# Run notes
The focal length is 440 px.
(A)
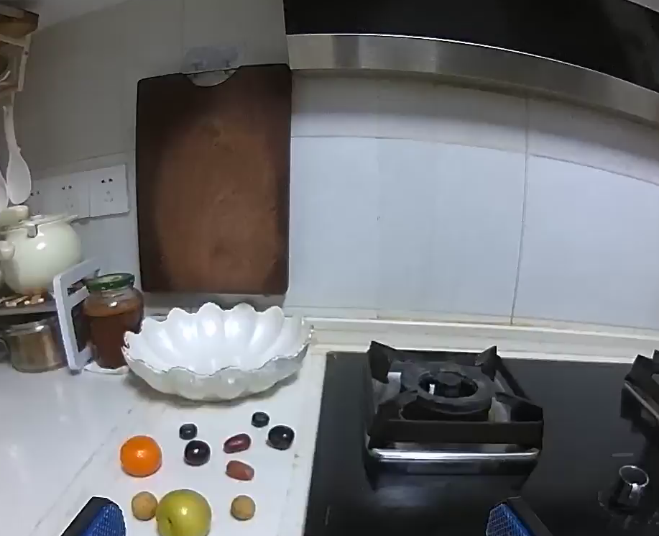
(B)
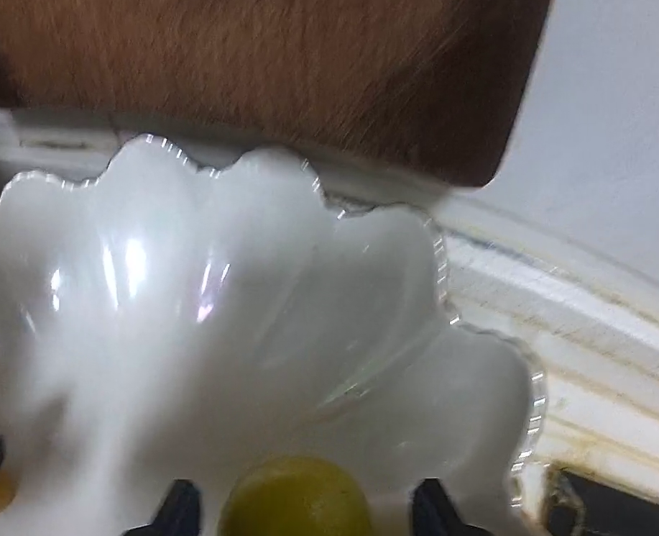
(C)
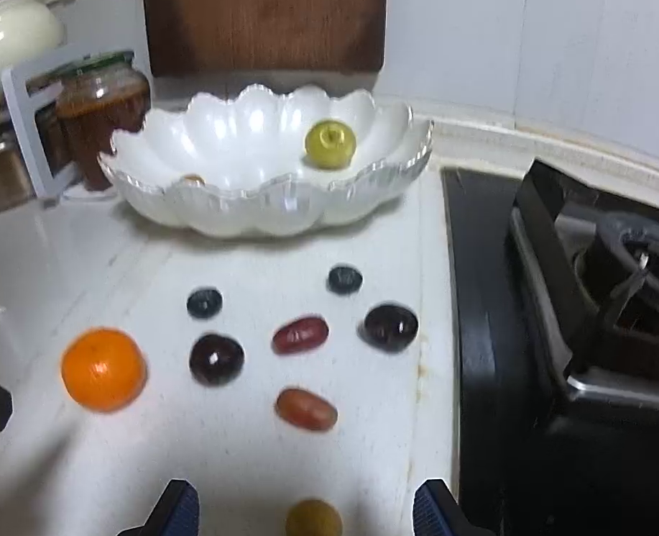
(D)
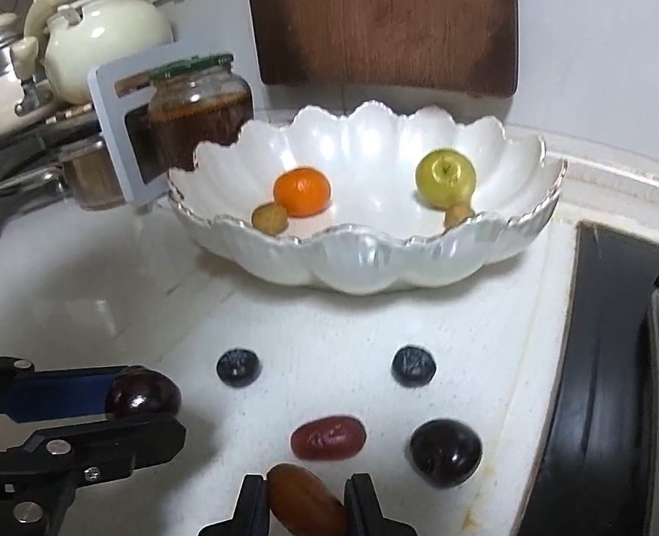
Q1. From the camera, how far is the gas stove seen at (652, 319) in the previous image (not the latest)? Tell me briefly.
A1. Looks like 22.0 cm.

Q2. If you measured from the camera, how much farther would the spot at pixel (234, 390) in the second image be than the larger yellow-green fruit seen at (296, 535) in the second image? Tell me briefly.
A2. The gap is 8.3 cm.

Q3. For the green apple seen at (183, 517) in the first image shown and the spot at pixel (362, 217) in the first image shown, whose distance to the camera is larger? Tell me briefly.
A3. The spot at pixel (362, 217) in the first image shown is the more distant one.

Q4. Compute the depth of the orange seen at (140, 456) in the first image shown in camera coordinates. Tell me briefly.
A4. That's 38.9 cm.

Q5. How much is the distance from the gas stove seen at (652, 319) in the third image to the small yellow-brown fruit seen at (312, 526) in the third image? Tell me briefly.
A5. Straight line: 23.1 cm.

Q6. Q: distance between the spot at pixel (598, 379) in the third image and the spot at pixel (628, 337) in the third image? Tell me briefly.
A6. approx 3.5 cm

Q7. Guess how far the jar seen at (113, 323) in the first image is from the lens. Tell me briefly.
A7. It's 62.9 cm away.

